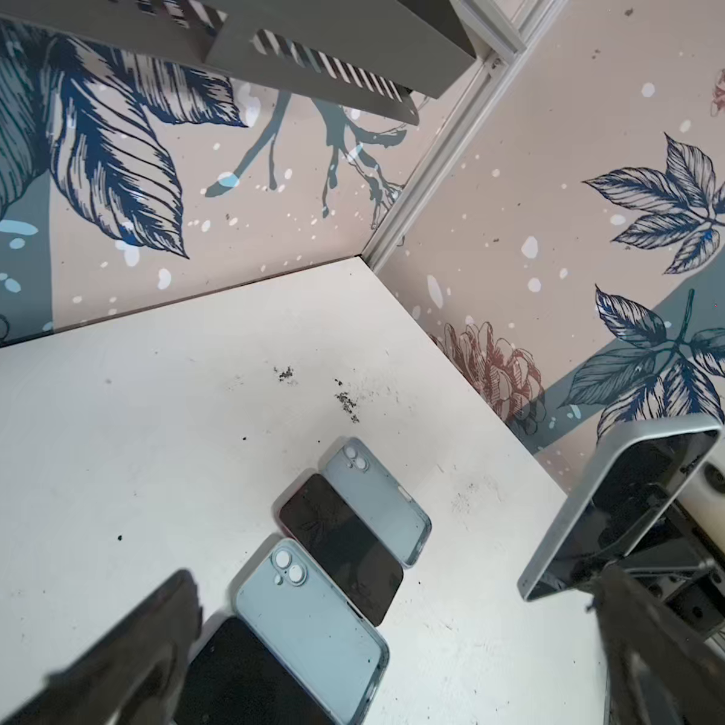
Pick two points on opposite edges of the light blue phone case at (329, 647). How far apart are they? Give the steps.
True size ≈ 15.2 cm
Edge pixels: (256, 566), (373, 695)
Size in pixels = √((373 − 256)² + (695 − 566)²) = 174 px
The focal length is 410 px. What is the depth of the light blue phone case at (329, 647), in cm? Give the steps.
Distance from the camera = focal length × true size / size in pixels = 410 × 15.2 / 174 = 35.8 cm
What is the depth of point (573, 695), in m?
0.498
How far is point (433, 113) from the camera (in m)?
0.648
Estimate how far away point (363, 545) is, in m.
0.445
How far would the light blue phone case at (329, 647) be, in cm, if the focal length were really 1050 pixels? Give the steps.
Distance from the camera = focal length × true size / size in pixels = 1050 × 15.2 / 174 = 91.7 cm
